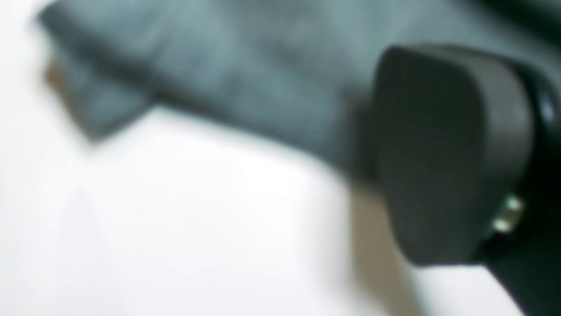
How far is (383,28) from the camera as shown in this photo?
150 millimetres

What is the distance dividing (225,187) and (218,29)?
0.150ft

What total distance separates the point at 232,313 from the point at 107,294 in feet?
0.114

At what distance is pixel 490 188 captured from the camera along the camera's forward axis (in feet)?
0.245

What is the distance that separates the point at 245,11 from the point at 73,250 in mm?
85

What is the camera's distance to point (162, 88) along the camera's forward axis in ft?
0.475

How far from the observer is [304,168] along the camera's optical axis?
0.470ft

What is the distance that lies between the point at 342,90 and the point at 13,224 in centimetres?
10.2

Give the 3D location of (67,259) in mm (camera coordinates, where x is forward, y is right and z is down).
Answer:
(142, -60, 29)

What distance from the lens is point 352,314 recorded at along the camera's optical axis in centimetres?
13.9

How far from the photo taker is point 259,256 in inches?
5.56

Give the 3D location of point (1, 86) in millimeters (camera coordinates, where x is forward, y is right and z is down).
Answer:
(147, -86, -22)

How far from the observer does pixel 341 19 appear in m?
0.148

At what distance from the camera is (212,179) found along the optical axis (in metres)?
0.144

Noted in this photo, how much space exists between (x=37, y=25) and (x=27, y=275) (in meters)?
0.076

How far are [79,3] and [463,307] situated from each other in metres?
0.131

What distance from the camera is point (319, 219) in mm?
142

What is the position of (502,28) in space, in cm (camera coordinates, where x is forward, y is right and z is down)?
(15.3, 5.9, -3.6)
